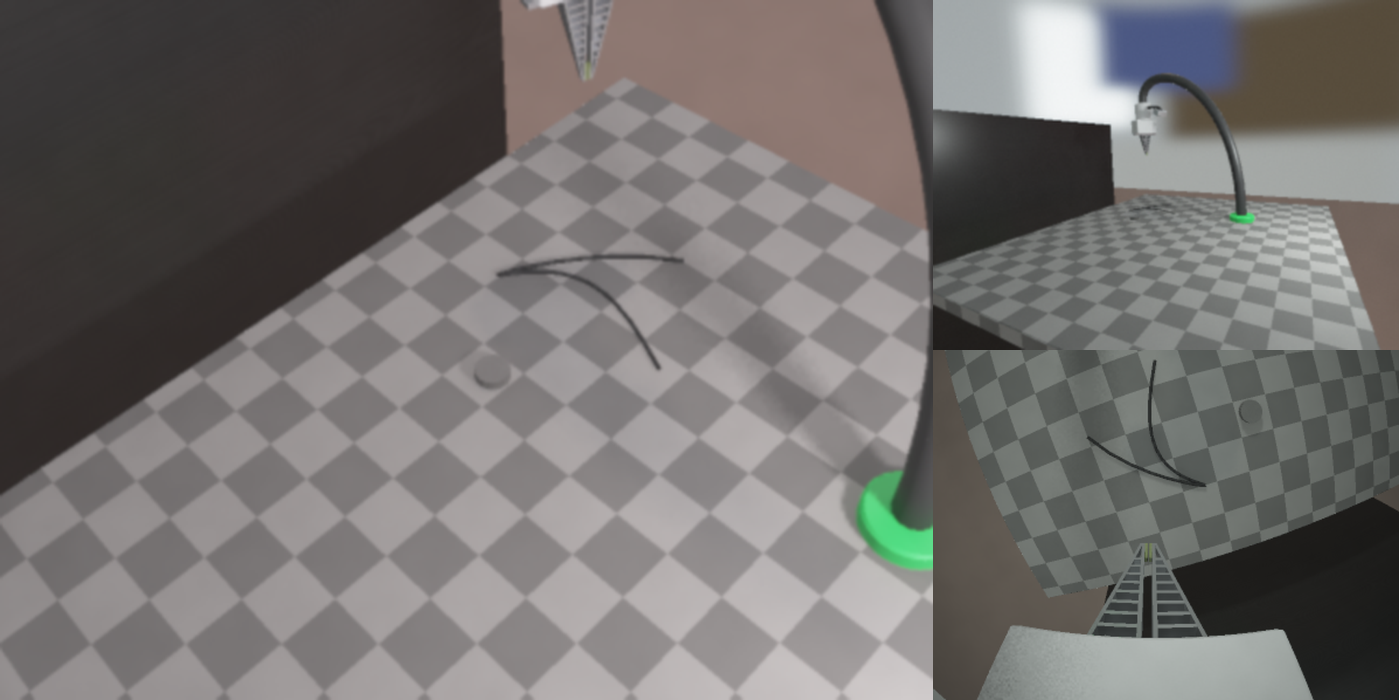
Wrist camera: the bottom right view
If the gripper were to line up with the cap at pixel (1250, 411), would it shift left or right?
Right
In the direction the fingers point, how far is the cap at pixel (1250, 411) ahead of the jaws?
23.7 centimetres
